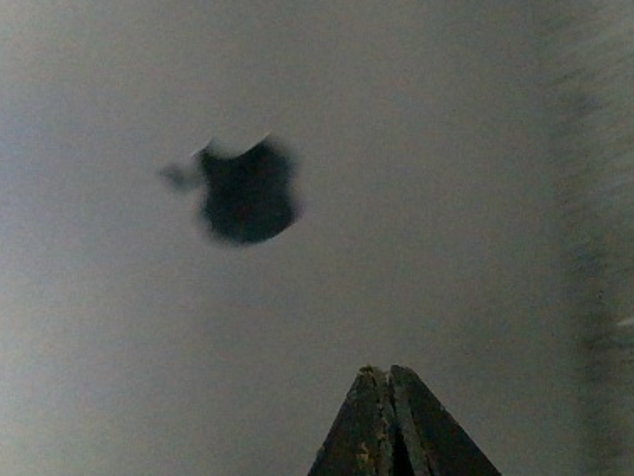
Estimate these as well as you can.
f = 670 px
How far does point [582, 444] lie from the point of view of this shot?
21.7 cm
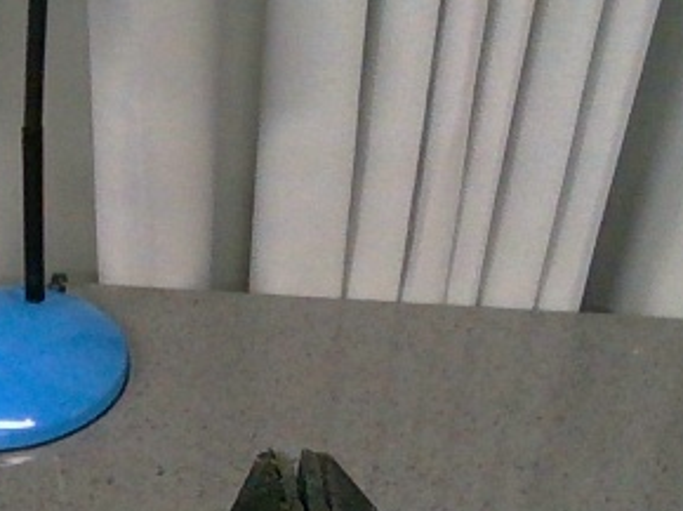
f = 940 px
How far does point [662, 10] lie from the point of view of this shot?
58.2 cm
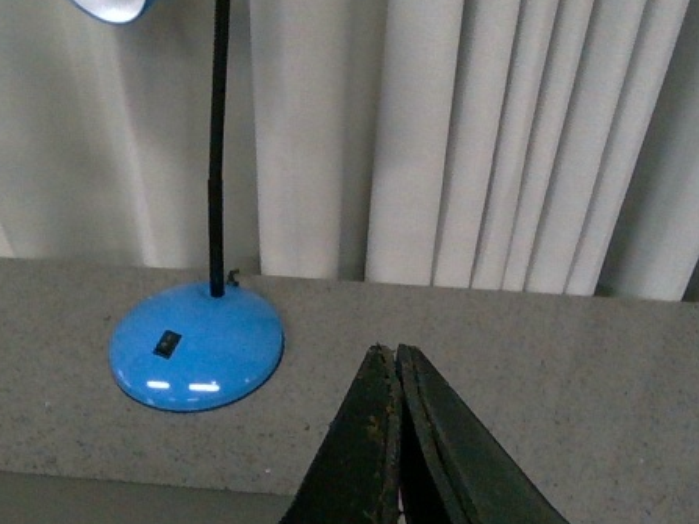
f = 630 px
How far does point [14, 125] lie from the point of view of this shot?
52.8 cm
